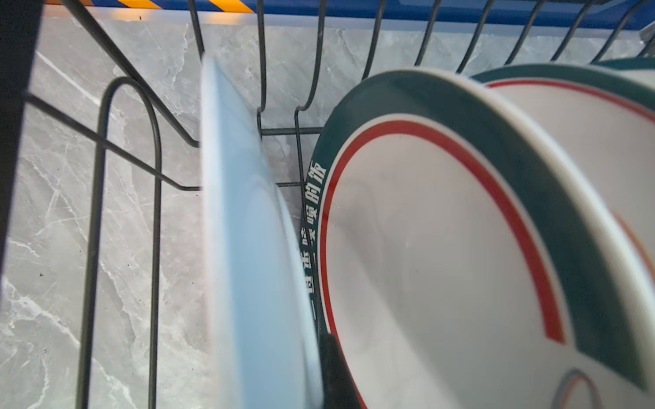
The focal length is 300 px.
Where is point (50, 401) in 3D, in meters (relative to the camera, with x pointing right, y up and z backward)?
(-0.168, -0.111, -0.177)

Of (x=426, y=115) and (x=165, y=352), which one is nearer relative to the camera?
(x=426, y=115)

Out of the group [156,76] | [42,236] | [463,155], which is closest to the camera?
[463,155]

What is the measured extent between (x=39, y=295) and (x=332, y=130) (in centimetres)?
21.0

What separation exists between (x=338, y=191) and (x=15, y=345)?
0.714 feet

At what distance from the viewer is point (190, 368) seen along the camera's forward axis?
0.20 m

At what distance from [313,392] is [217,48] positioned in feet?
0.78

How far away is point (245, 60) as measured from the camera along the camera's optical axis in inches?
9.13

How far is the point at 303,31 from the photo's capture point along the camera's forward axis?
24.6 centimetres

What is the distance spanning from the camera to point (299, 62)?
0.24 metres

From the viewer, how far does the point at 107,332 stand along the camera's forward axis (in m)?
0.19

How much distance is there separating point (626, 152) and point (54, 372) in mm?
294

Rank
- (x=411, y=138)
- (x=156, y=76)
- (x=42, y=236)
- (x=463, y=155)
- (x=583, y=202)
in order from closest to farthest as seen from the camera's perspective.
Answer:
(x=583, y=202)
(x=463, y=155)
(x=411, y=138)
(x=42, y=236)
(x=156, y=76)

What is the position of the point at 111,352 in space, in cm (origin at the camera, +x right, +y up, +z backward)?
(-13.8, -8.8, -18.6)

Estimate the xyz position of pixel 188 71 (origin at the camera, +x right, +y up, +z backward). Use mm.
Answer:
(-111, 99, -222)

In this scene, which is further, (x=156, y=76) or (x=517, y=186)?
(x=156, y=76)

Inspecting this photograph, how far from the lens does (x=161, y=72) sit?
0.713ft

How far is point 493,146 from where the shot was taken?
0.08m

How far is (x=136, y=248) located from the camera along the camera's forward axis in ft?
0.65

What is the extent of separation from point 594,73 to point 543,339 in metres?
0.08

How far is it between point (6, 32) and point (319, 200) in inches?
5.93

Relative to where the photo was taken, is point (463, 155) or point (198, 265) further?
point (198, 265)

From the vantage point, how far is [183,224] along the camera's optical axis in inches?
8.08
